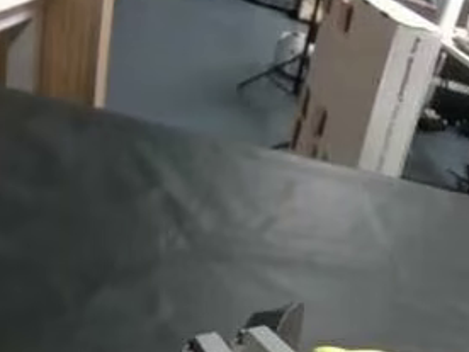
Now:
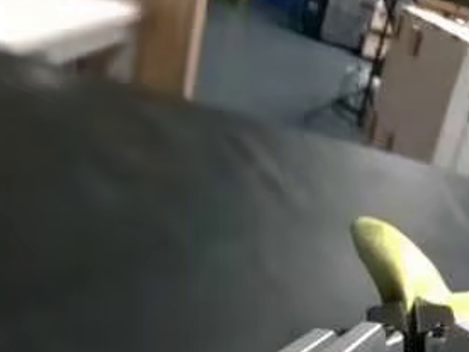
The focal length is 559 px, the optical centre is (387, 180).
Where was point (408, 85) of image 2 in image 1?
[340, 62]
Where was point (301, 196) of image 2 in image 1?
[208, 218]
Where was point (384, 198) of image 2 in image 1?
[299, 212]
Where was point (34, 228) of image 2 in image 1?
out of view
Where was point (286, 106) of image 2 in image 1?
[219, 74]
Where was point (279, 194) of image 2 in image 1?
[183, 219]
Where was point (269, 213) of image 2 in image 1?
[170, 243]
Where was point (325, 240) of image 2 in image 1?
[230, 271]
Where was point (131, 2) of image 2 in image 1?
out of view
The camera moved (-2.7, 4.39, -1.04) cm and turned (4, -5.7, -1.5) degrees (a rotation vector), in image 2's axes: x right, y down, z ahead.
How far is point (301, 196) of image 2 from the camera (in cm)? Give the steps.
Match in image 1: (208, 218)
Lens distortion: small
Without the rotation = (208, 218) rotated by (-4, 5.7, 1.5) degrees = (265, 252)
Disparity in y = 252 − 196 = 56 px
Pixels from centre = 252 − 180 = 72 px
Depth = (focal length × move down − pixels from centre × move ahead) / disparity = (559 × 4.39 − 72 × (-1.04)) / 56 = (2454.01 − (-74.88)) / 56 = 2528.89 / 56 = 45.2 cm
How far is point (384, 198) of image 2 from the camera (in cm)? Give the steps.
Match in image 1: (299, 212)
Lens distortion: small
Without the rotation = (299, 212) rotated by (-4, 5.7, 1.5) degrees = (354, 249)
Disparity in y = 249 − 198 = 51 px
Pixels from centre = 249 − 180 = 69 px
Depth = (focal length × move down − pixels from centre × move ahead) / disparity = (559 × 4.39 − 69 × (-1.04)) / 51 = (2454.01 − (-71.76)) / 51 = 2525.77 / 51 = 49.5 cm
